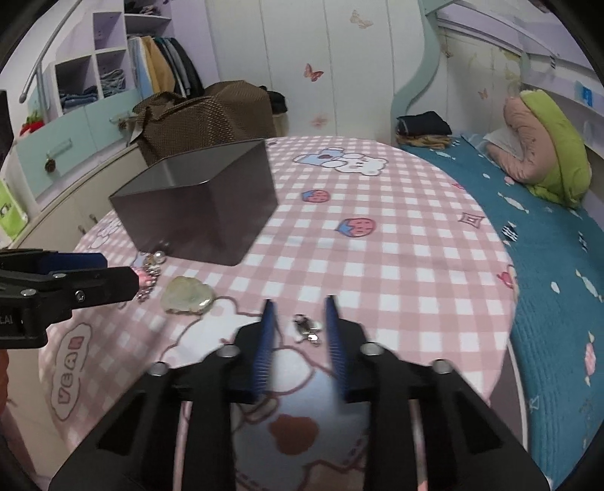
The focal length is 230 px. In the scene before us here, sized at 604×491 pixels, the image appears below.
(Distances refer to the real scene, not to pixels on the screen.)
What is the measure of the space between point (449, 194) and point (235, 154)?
0.227 metres

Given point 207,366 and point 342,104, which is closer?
point 207,366

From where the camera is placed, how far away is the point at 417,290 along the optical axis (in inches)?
5.11

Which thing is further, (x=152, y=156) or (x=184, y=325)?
(x=152, y=156)

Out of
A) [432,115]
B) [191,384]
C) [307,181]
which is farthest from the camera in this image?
[432,115]

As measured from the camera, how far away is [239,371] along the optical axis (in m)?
0.071

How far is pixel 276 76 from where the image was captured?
1.214 metres

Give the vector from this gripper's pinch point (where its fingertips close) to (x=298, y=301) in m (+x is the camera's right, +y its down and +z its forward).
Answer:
(-0.001, -0.006, 0.010)

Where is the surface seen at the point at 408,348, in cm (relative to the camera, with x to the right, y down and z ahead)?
(5.8, 5.0, 10.4)

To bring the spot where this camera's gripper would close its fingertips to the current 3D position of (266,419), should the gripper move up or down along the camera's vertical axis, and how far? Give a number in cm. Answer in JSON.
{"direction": "down", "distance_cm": 4.1}

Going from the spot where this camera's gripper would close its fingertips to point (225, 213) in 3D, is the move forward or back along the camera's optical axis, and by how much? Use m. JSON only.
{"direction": "forward", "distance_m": 0.021}

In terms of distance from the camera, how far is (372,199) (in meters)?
0.218

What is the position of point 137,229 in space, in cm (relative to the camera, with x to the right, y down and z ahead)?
(-15.4, -2.1, 18.6)

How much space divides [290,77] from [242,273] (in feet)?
5.108

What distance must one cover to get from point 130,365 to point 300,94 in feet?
5.327

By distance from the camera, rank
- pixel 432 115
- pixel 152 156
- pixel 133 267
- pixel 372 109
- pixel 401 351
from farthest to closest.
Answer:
1. pixel 372 109
2. pixel 432 115
3. pixel 152 156
4. pixel 133 267
5. pixel 401 351

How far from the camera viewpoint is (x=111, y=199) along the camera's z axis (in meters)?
0.170

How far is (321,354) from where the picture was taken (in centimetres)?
11.1

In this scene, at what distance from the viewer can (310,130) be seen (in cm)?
145.7

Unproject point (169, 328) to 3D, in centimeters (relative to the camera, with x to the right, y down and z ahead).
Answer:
(-8.6, 5.2, 13.5)

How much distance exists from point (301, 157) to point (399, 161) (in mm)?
145

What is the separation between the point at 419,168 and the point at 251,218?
0.751 ft

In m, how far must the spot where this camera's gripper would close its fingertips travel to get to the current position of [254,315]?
0.028

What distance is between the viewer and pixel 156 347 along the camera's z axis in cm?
12.3

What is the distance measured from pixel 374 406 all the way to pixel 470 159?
1438 millimetres

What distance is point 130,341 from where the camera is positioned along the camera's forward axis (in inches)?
5.00

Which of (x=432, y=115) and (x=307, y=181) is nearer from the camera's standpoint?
(x=307, y=181)
